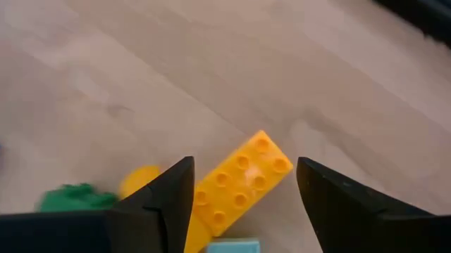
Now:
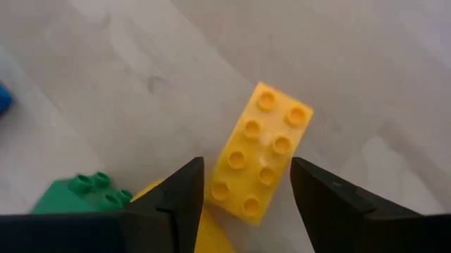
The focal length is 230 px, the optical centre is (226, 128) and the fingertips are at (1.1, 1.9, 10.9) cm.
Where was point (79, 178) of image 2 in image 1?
[67, 188]
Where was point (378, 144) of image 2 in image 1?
[302, 126]
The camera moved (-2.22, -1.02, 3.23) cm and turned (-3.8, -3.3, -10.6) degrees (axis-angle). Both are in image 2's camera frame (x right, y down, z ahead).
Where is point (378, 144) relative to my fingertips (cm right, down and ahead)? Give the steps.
In image 1: (302, 126)
Lens distortion: small
Corrected for the turn = (302, 126) rotated by (3.8, 3.3, 10.6) degrees = (317, 126)
Parallax in x = 317 - 378 = -61 px
Pixels from centre = 317 - 226 = 91 px
Depth = (focal length · move right - pixels from centre · move ahead) / parallax = (230 · (-2.22) - 91 · 3.23) / (-61) = (-510.6 - 293.93) / (-61) = -804.53 / (-61) = 13.2 cm
Right of the camera = (x - centre x) · depth / focal length = (378 - 226) · 13.2 / 230 = 8.7 cm
Down from the camera = (y - centre y) · depth / focal length = (144 - 128) · 13.2 / 230 = 0.9 cm
From the fingertips = (right, down, depth) - fingertips = (8.7, 0.9, 13.2) - (1.1, 1.9, 10.9) = (7.6, -1.0, 2.3) cm
Between the fingers? no
